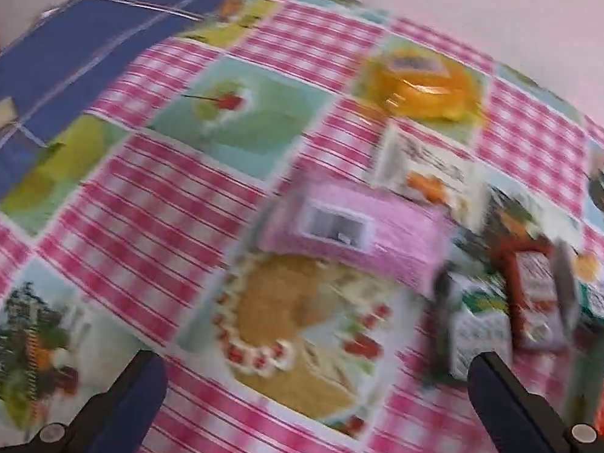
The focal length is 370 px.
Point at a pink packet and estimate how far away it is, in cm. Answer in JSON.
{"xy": [328, 218], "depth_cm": 21.0}
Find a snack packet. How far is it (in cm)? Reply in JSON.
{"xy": [419, 166], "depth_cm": 25.4}
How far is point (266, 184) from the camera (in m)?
0.257
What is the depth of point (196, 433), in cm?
17.9
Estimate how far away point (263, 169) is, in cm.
26.3
